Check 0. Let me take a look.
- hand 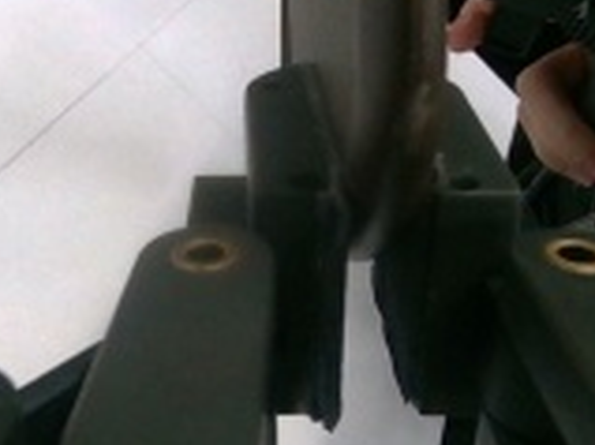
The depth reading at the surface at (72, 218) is 27.0 centimeters.
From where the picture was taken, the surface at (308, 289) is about 8.9 centimeters away.
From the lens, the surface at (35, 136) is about 27.5 centimeters away.
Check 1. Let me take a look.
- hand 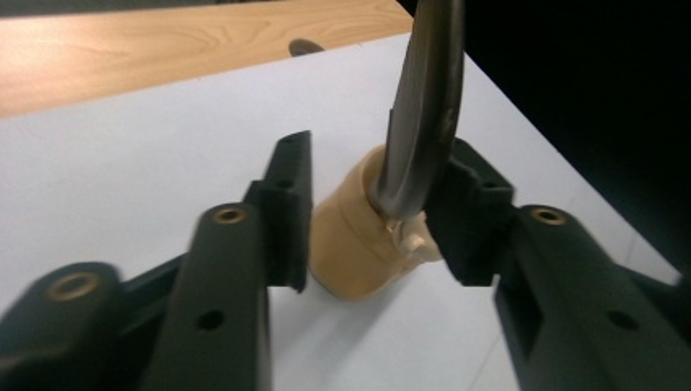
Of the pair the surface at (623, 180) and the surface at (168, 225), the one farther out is the surface at (623, 180).
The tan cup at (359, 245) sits 19.0 centimeters from the camera.
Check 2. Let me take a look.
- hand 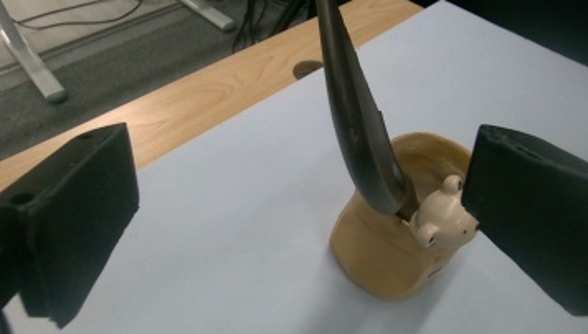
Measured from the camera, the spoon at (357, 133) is 7.3 centimeters away.
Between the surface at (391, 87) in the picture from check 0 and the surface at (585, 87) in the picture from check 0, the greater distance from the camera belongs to the surface at (585, 87) in the picture from check 0.
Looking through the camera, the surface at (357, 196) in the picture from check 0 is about 8.7 centimeters away.
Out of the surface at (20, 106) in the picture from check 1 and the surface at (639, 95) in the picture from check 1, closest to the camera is the surface at (20, 106) in the picture from check 1.
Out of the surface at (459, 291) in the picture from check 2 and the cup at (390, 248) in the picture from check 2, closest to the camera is the cup at (390, 248) in the picture from check 2.
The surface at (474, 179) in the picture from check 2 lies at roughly 8.7 centimeters from the camera.
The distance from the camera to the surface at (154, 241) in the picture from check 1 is 19.8 centimeters.
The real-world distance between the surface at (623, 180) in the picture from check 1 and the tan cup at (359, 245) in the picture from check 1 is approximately 68.1 centimeters.
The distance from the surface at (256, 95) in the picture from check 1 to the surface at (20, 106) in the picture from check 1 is 15.1 centimeters.
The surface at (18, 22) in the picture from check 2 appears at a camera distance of 148.4 centimeters.
